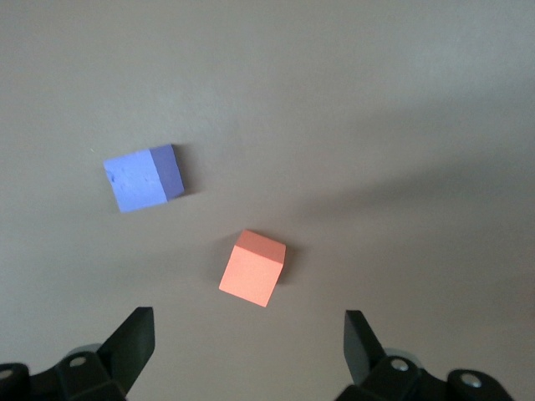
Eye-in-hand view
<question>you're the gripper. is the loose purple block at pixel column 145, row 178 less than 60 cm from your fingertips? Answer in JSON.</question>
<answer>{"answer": true}</answer>
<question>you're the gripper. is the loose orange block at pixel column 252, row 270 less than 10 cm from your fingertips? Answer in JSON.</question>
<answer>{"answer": false}</answer>
